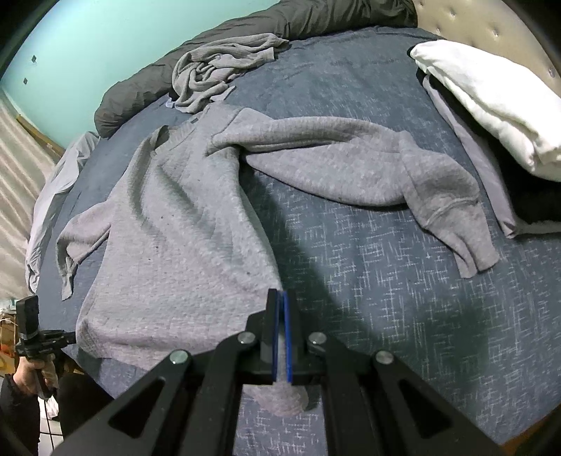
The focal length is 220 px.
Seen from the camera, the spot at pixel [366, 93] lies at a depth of 28 centimeters.
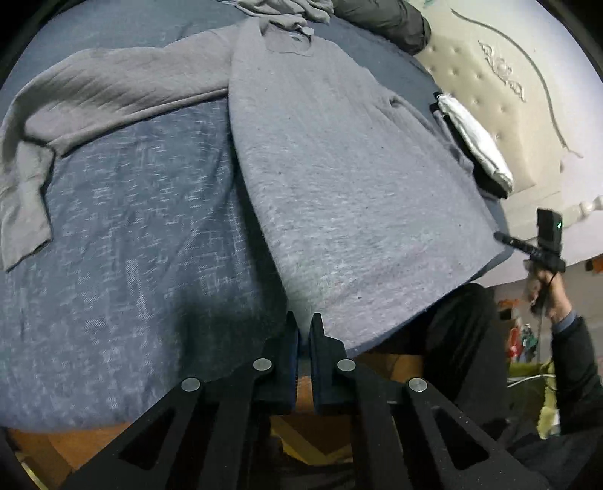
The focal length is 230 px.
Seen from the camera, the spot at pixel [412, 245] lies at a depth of 22 centimeters.
